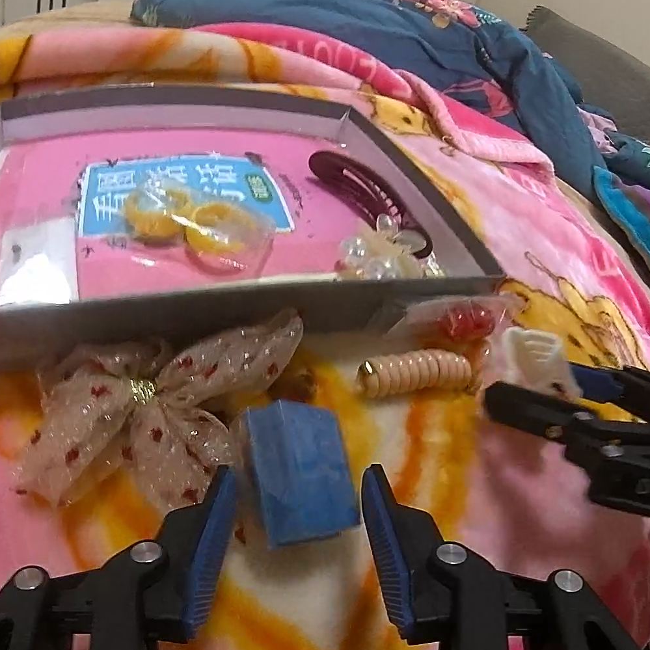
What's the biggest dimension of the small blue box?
4.0 centimetres
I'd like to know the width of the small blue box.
2.8 centimetres
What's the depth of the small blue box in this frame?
10.8 centimetres
